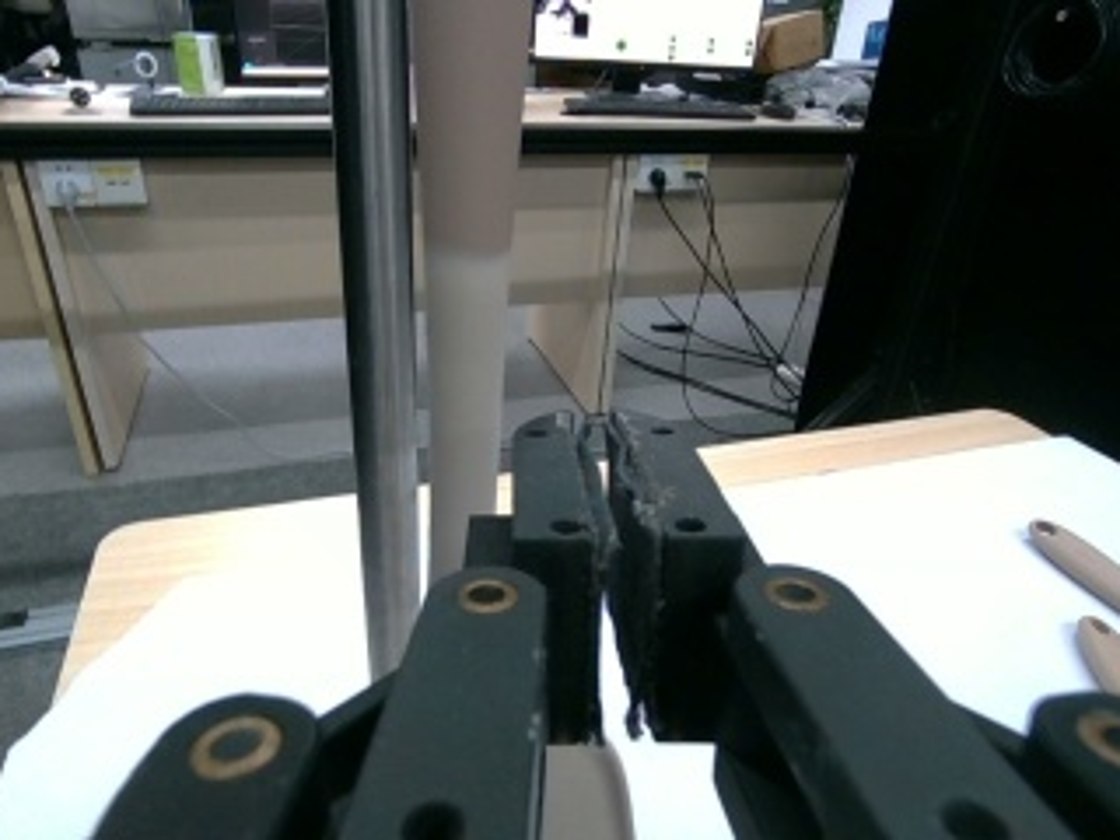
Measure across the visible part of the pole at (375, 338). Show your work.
Actual size: about 1.7 cm
Endpoints: (349, 339), (415, 338)
Size in the image = sqrt((415 - 349)^2 + (339 - 338)^2) = 66 px
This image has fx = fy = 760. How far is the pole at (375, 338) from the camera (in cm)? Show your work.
Distance = focal length * actual size / size in the image = 760 * 1.7 / 66 = 19.6 cm
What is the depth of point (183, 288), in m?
1.66
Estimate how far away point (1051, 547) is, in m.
0.50
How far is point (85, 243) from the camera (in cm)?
155.6
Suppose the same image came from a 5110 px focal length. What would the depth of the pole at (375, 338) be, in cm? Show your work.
Distance = focal length * actual size / size in the image = 5110 * 1.7 / 66 = 131.6 cm
